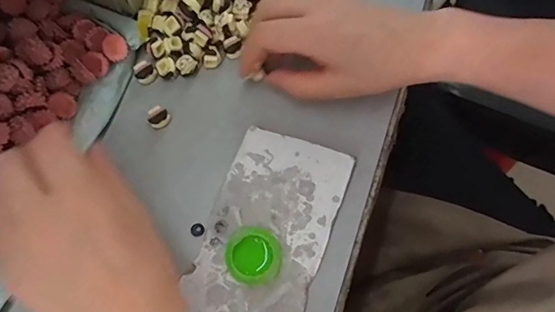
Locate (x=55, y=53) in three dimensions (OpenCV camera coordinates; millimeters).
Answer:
(-161, -75, 314)

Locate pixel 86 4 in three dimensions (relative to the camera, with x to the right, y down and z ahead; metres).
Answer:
(-0.152, -0.121, 0.345)

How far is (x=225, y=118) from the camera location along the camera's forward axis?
0.357 m

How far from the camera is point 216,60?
1.119 ft

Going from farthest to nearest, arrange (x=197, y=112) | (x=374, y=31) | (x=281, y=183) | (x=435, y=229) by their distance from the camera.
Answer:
(x=435, y=229) → (x=197, y=112) → (x=281, y=183) → (x=374, y=31)

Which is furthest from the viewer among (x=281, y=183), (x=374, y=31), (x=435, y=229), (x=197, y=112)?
(x=435, y=229)

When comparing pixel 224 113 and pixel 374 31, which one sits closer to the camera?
pixel 374 31

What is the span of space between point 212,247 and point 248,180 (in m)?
0.054

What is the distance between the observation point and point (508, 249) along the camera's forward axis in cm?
45.7

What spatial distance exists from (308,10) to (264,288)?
0.630ft

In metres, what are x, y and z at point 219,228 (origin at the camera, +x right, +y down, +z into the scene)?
(-0.041, 0.052, 0.308)

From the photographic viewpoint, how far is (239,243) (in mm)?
300

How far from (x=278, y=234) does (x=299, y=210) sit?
0.023m

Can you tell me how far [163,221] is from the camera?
307 mm

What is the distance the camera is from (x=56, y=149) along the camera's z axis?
9.43 inches

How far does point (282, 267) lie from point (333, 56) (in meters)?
0.149

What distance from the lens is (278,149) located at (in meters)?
0.322

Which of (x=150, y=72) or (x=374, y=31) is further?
(x=150, y=72)

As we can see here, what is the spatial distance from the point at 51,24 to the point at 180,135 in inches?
4.96

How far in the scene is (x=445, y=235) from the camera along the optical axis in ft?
1.582

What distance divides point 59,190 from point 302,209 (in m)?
0.158

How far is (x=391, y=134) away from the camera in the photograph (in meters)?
0.345

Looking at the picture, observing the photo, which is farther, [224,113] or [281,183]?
[224,113]
